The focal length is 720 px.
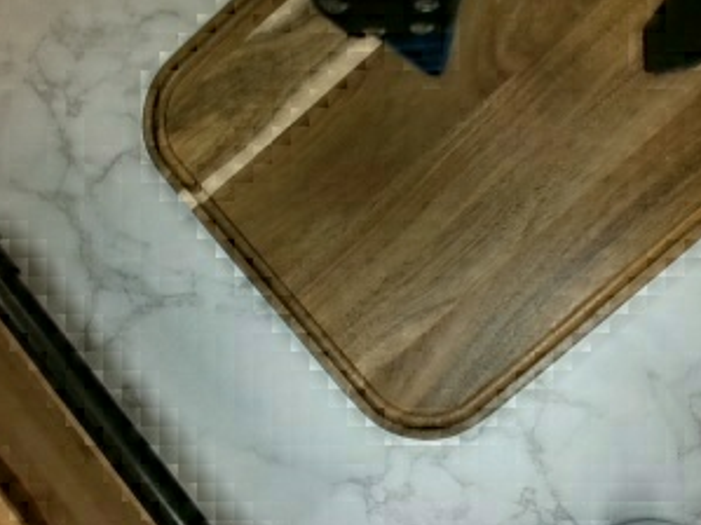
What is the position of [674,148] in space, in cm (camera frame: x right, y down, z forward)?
(19.7, -6.9, 42.7)

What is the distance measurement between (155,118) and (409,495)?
0.299m

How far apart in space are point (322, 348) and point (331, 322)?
0.69 inches

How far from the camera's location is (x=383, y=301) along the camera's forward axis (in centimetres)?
45.2

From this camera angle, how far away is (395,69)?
460 mm

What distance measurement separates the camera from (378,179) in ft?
1.500

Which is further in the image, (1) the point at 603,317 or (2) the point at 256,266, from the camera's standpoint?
(2) the point at 256,266

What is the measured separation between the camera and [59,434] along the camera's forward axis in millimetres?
449

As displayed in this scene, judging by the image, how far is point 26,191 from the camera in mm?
516

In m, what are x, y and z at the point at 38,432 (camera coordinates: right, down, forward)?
(-0.178, 0.098, 0.434)

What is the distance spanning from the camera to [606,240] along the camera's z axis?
1.414 ft

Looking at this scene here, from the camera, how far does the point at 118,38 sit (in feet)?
1.678

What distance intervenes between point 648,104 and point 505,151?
0.299ft

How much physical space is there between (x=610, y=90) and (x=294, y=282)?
0.231m

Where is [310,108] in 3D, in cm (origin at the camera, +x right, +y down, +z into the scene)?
(-2.6, -10.0, 47.0)

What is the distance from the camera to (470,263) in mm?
444

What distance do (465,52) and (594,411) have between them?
0.238 metres

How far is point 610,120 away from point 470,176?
0.093 m

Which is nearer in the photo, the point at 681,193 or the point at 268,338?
the point at 681,193

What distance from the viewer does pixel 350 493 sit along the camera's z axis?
463mm

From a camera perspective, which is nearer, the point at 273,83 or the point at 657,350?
the point at 657,350
